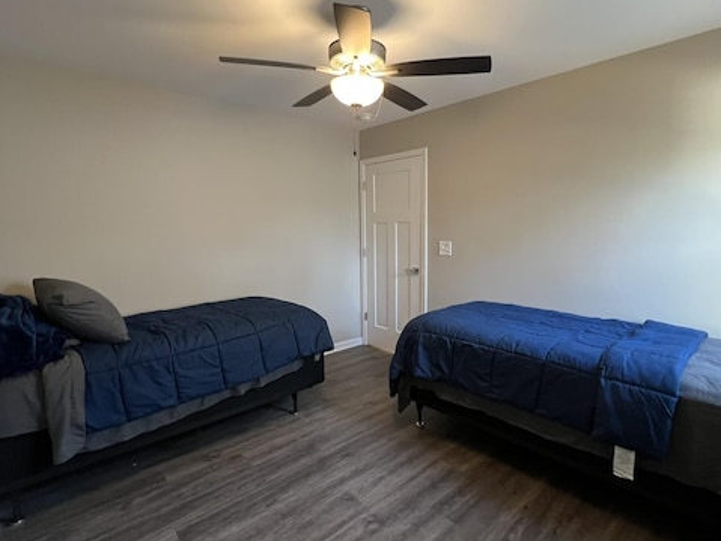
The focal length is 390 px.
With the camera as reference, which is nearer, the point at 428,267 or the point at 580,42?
the point at 580,42

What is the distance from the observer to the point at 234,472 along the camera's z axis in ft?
7.61

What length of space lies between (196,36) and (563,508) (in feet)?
10.5

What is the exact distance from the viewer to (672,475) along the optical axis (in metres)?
1.66

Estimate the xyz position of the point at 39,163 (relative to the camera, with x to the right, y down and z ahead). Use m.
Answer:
(-2.12, -0.71, 2.66)

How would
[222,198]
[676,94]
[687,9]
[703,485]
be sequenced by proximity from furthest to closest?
[222,198] → [676,94] → [687,9] → [703,485]

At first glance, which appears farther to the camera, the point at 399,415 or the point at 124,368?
the point at 399,415

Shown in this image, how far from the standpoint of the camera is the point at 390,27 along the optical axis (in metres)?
2.10

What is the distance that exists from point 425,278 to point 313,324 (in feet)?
4.59

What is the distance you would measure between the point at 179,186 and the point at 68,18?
135 cm

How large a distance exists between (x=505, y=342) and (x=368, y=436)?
1132mm

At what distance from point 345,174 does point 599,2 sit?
281 centimetres

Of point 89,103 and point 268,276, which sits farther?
point 268,276

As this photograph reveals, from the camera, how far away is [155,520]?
1960 mm

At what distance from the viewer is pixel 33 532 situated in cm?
190

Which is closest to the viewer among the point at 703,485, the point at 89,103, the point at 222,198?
the point at 703,485

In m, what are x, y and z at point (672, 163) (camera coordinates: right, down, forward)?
(1.92, -0.66, 2.35)

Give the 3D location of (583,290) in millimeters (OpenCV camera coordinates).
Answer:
(1625, 138, 2823)

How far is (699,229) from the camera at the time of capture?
7.48 ft

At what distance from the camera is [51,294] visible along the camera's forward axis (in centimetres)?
218

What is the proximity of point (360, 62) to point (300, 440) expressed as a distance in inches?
89.9

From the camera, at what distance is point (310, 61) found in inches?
100

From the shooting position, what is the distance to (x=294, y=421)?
288 cm
